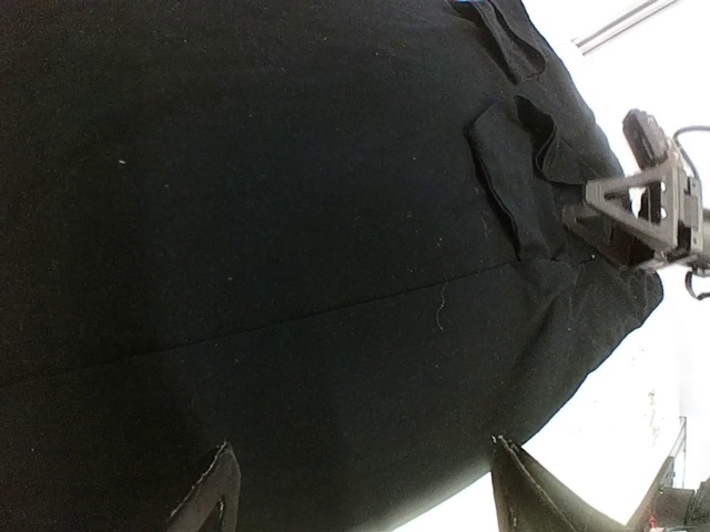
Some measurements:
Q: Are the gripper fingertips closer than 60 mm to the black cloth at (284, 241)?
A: No.
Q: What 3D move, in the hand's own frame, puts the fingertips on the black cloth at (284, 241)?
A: 39 mm left, 27 mm up and 107 mm forward.
